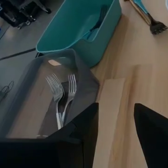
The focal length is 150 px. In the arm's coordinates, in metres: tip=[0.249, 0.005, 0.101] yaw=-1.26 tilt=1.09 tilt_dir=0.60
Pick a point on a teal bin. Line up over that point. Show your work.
Teal bin: at (77, 32)
Going straight down, the gripper lands at: (155, 149)
Offset right in the image ≈ -0.142 m
Offset up in the image ≈ 0.318 m
Image right, in the arm's axes = (cos(yaw), sin(yaw)) = (cos(-1.26), sin(-1.26)) = (0.306, -0.952)
Image up, in the arm's axes = (-sin(yaw), cos(yaw)) = (0.952, 0.306)
Move = offset right * image right + offset up * image up = -0.142 * (0.306, -0.952) + 0.318 * (0.952, 0.306) = (0.259, 0.232) m
Target = tip + move = (0.249, 0.005) + (0.259, 0.232) = (0.508, 0.237) m
Distance to move = sqrt(0.259^2 + 0.232^2) = 0.348 m
Lined up to begin with (within 0.02 m)? 0.348 >= 0.02, so no
